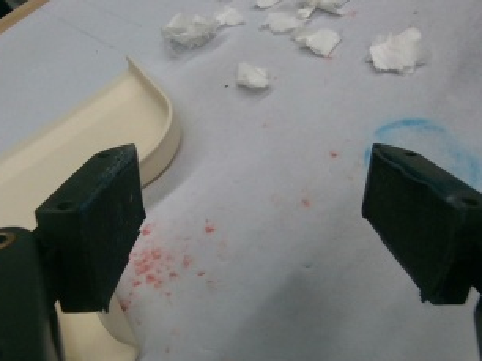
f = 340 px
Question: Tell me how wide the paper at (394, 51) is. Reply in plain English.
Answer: About 2.7cm, judging by the image.

